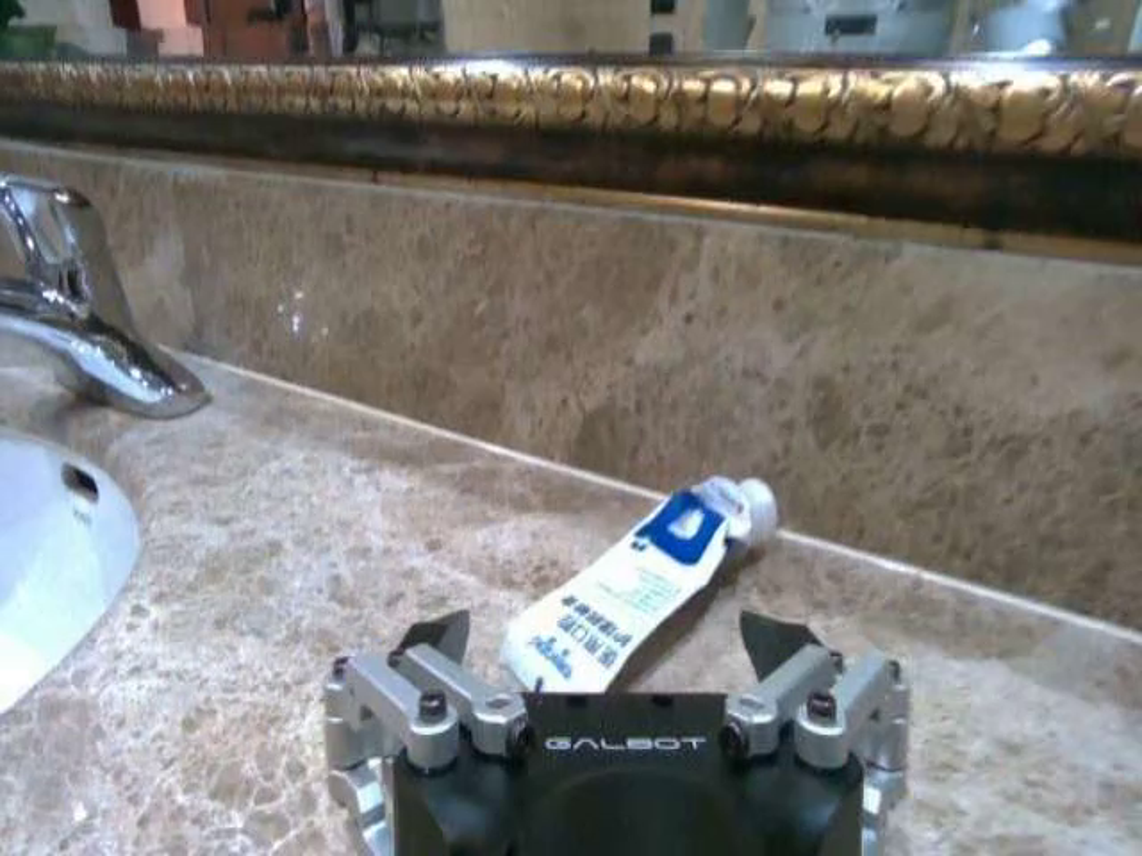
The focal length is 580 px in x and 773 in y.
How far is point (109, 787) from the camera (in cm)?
19.6
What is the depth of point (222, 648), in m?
0.247
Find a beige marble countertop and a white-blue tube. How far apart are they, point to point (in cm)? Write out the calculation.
Beige marble countertop: pixel (270, 591), depth ≈ 27.7 cm
White-blue tube: pixel (625, 598), depth ≈ 24.8 cm
Gap across the image ≈ 16.7 cm
Depth gap = 27.7 − 24.8 = 2.9 cm
Straight-line distance = √(gap across the image² + depth gap²) = √(16.7² + 2.9²) = 16.9 cm
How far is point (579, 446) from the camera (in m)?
0.366
